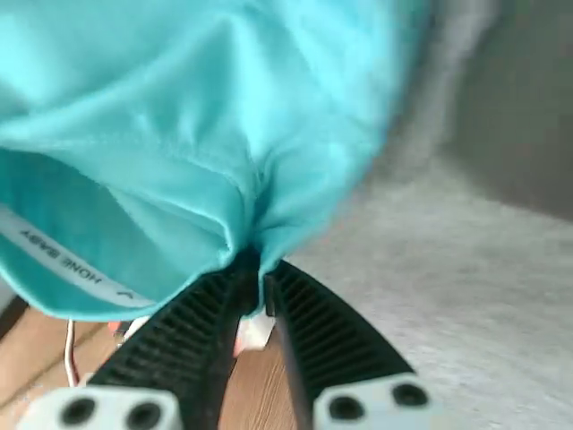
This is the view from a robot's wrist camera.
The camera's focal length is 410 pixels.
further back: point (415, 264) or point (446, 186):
point (415, 264)
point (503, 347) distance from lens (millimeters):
173
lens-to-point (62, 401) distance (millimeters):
73
